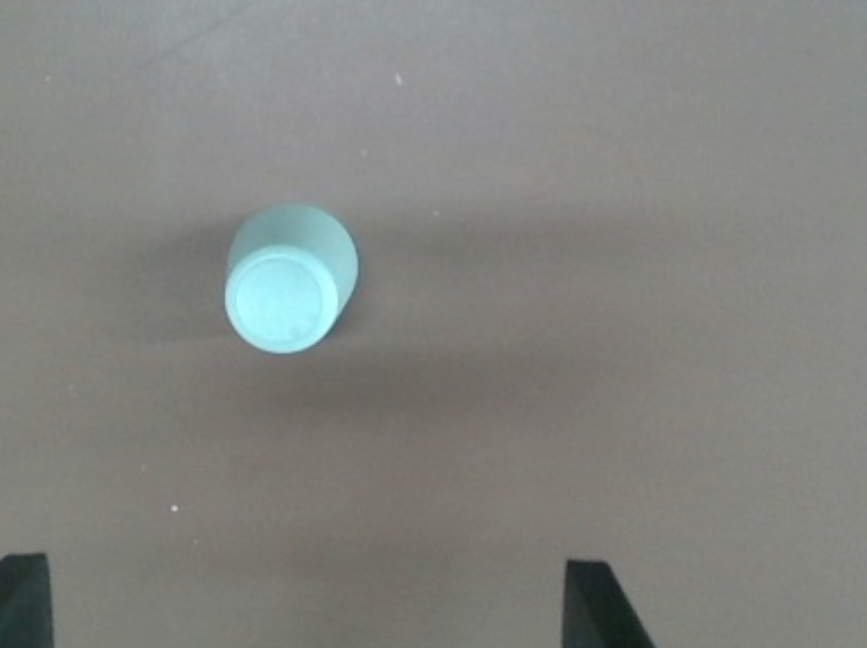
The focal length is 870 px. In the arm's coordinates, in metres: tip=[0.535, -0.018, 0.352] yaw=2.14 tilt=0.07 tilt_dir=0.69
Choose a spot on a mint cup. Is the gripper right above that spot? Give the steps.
Mint cup: pixel (289, 284)
Going straight down, the gripper lands at: (343, 273)
Gap right in the image ≈ -0.026 m
Gap up in the image ≈ 0.000 m
Image right, in the arm's axes = (cos(yaw), sin(yaw)) = (cos(2.14), sin(2.14)) = (-0.539, 0.842)
Image up, in the arm's axes = (-sin(yaw), cos(yaw)) = (-0.842, -0.539)
Move = gap right × image right + gap up × image up = -0.026 × (-0.539, 0.842) + 0.000 × (-0.842, -0.539) = (0.014, -0.022) m
Target = tip + move = (0.535, -0.018) + (0.014, -0.022) = (0.549, -0.040) m
Distance to move = √(0.014² + (-0.022)²) = 0.026 m
Lined up (within 0.02 m)? 0.026 ≥ 0.02, so no
